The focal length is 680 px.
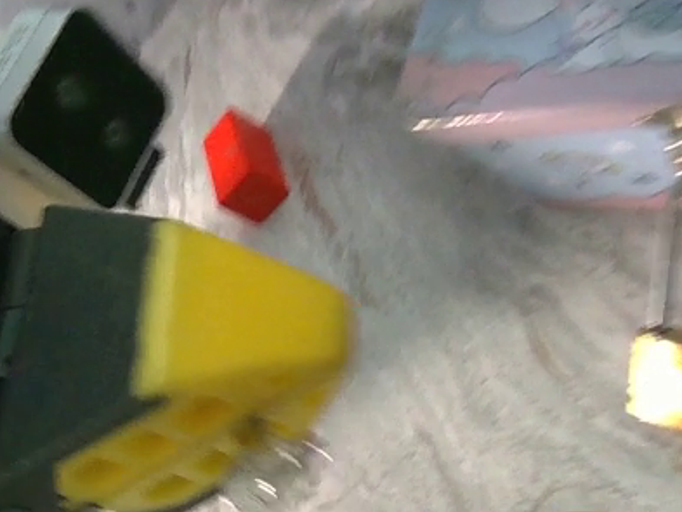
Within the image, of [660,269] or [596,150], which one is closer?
[596,150]

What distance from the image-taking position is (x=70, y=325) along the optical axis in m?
0.12

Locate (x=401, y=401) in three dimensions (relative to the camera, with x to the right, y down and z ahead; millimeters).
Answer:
(24, 59, 271)

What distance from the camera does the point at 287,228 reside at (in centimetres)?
36.4

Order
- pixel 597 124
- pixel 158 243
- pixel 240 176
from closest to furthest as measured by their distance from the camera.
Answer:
pixel 158 243, pixel 597 124, pixel 240 176

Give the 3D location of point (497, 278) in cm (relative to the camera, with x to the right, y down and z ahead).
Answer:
(5.9, 0.9, 25.8)

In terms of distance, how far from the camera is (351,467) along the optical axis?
10.97 inches

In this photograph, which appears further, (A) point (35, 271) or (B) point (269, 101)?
(B) point (269, 101)

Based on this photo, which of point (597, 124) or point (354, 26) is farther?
point (354, 26)

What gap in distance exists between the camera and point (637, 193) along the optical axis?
214mm

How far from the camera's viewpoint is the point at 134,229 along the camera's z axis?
124mm

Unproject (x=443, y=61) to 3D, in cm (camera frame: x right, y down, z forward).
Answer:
(3.0, -5.7, 20.5)

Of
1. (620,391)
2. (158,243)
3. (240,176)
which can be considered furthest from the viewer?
(240,176)

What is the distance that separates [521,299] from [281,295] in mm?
145

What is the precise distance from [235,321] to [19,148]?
88 millimetres

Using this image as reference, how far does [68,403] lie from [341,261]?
21.9 cm

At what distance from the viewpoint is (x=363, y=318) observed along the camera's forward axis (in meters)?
0.30

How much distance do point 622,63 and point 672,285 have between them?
82 mm

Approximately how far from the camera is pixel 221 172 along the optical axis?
37.5 cm

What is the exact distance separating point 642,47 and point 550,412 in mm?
119

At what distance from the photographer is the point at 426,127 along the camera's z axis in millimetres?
202

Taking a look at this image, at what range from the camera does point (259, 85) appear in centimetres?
43.4

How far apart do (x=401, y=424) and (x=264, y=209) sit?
0.16 meters
